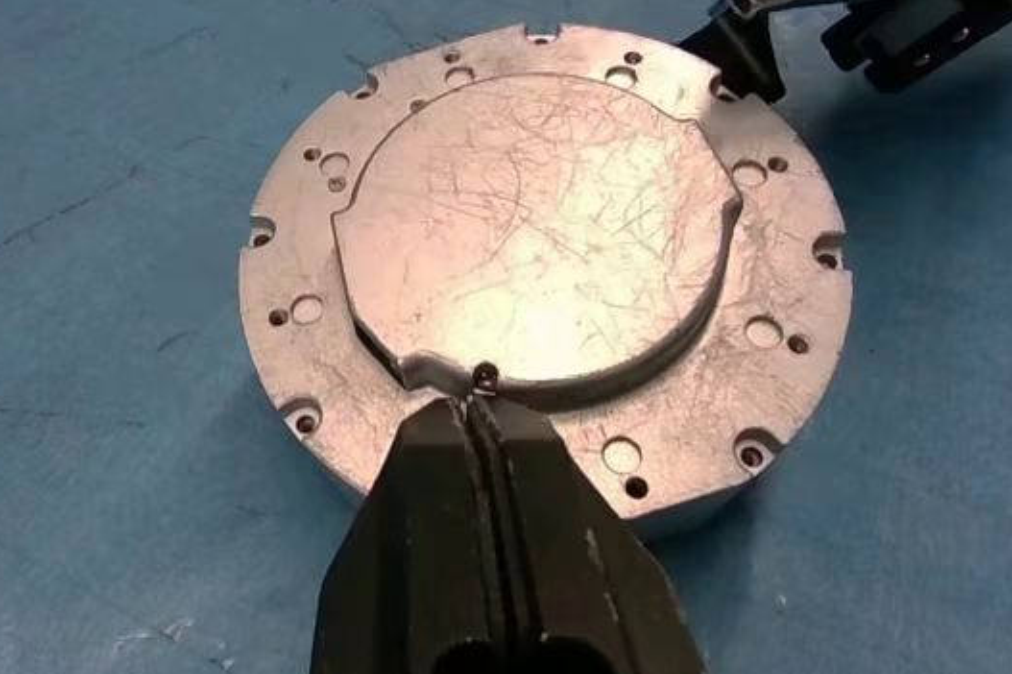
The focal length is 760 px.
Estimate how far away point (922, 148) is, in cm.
20.3
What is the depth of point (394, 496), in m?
0.074
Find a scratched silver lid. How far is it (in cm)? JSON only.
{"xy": [559, 210], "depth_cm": 11.6}
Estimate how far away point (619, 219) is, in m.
0.115
